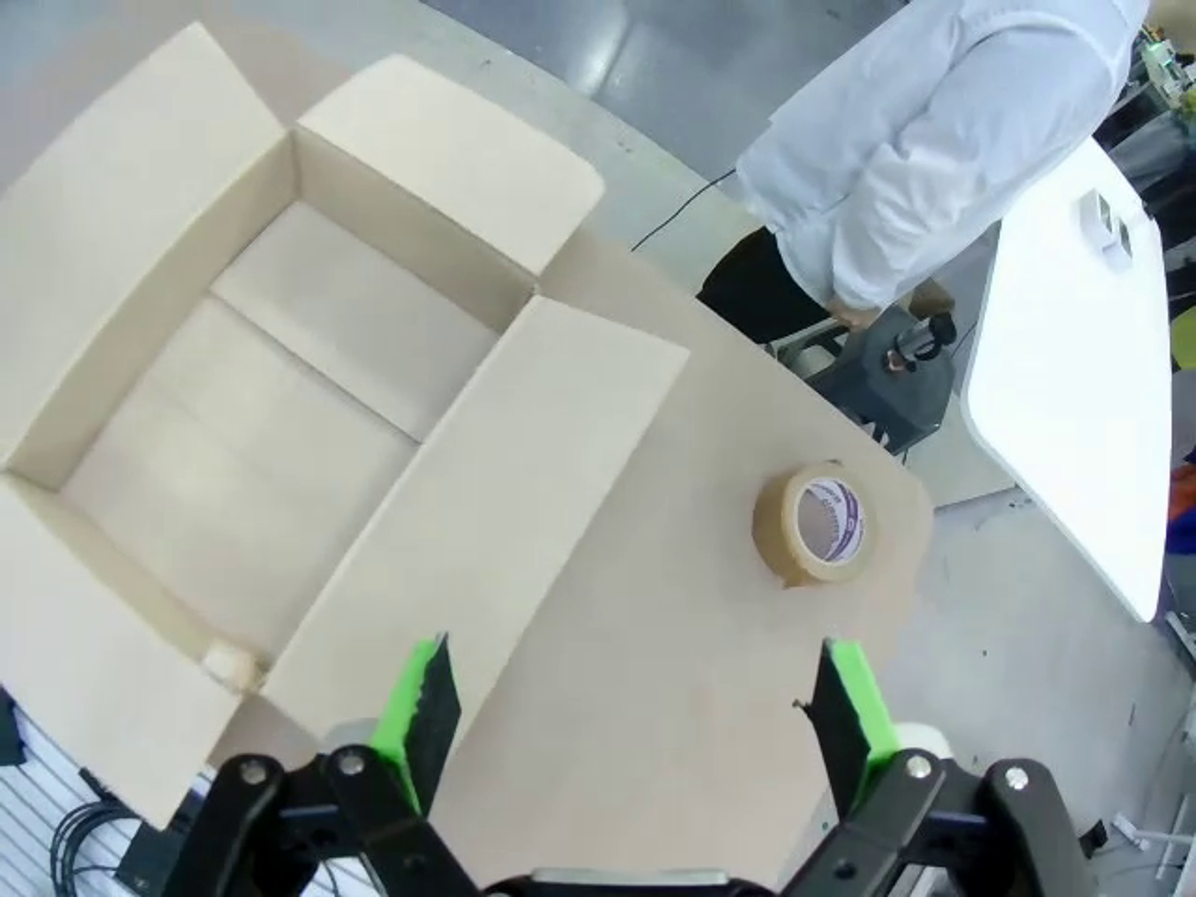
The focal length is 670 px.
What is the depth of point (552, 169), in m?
0.504
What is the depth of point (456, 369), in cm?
55.3
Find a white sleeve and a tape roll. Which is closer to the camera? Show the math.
White sleeve: pixel (1028, 88), depth ≈ 55.7 cm
Tape roll: pixel (819, 503), depth ≈ 63.6 cm
Depths: 55.7 < 63.6
Closer: white sleeve
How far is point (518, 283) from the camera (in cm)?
49.8
